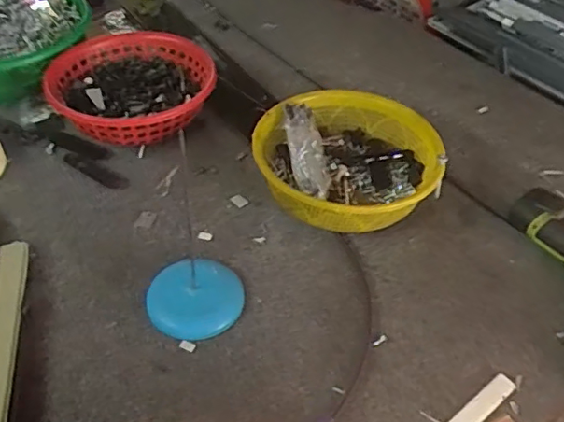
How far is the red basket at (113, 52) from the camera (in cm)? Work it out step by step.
Endpoints: (44, 95), (217, 78)
Real size ≈ 20.9 cm
Size in the image = sqrt((217 - 44)^2 + (95 - 78)^2) = 174 px
Focal length ≈ 580 px
Depth = focal length * real size / size in the image = 580 * 20.9 / 174 = 69.7 cm
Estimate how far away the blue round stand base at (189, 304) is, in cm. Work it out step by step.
Endpoints: (145, 299), (245, 299)
Real size ≈ 9.0 cm
Size in the image = 245 - 145 = 100 px
Depth = focal length * real size / size in the image = 580 * 9.0 / 100 = 52.2 cm
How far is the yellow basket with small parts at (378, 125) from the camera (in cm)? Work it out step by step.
Endpoints: (253, 157), (448, 159)
Real size ≈ 20.8 cm
Size in the image = sqrt((448 - 253)^2 + (159 - 157)^2) = 195 px
Depth = focal length * real size / size in the image = 580 * 20.8 / 195 = 61.9 cm
